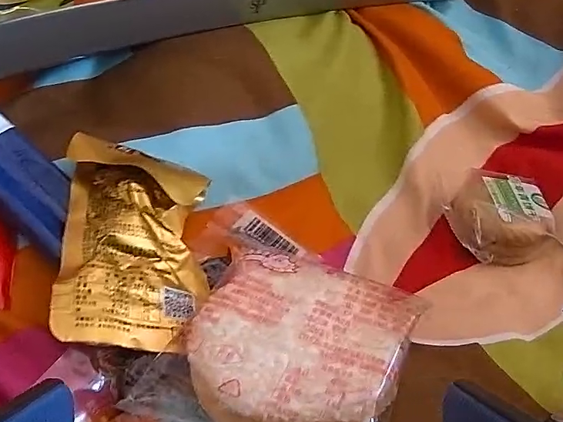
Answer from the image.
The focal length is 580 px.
**Question:** Panning which way, left or right, would carry the gold packet at pixel (x=120, y=246) out of view before it ever reaches the centre?
**Answer:** right

**Question:** To slide the gold packet at pixel (x=120, y=246) away from the centre of the photo, which side of it should you push on, right or left?
**Answer:** right

